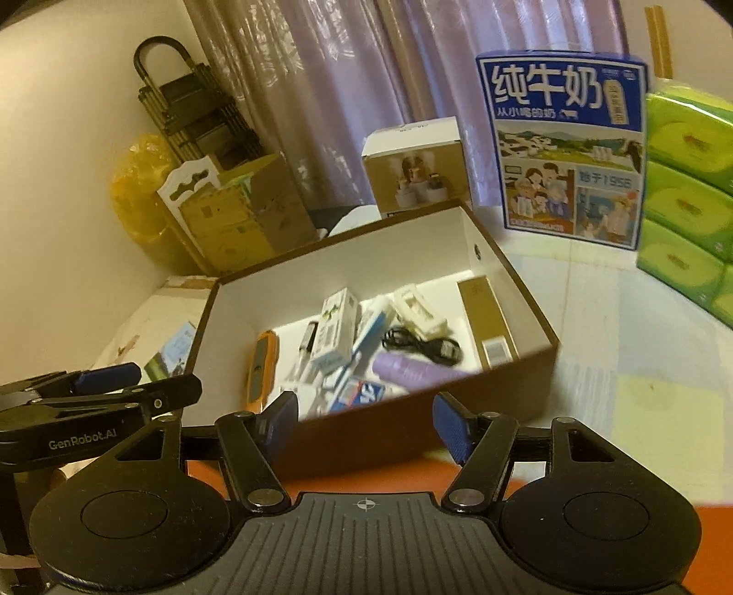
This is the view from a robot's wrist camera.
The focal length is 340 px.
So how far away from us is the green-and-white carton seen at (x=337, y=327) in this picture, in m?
0.40 m.
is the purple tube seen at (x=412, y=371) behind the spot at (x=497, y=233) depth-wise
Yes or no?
No.
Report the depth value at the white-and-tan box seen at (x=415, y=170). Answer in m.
0.41 m.
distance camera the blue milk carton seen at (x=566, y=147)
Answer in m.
0.35 m.
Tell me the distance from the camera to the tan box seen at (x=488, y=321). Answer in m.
0.32 m.
